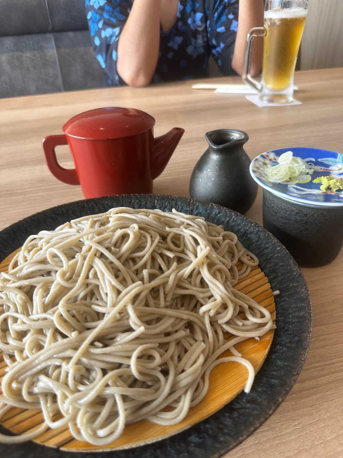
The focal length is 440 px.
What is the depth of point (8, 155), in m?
0.70
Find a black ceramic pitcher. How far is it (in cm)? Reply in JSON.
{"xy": [224, 171], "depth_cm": 48.9}
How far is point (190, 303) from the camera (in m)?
0.40
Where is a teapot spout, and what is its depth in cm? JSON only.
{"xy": [163, 150], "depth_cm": 53.3}
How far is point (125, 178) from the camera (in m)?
0.51
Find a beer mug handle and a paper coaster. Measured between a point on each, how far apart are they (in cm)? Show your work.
Beer mug handle: at (248, 57), depth ≈ 81.1 cm
Paper coaster: at (264, 104), depth ≈ 85.9 cm
Difference across the image ≈ 8.3 cm
Depth difference = 85.9 − 81.1 = 4.8 cm
Straight-line distance = √(difference across the image² + depth difference²) = √(8.3² + 4.8²) = 9.6 cm
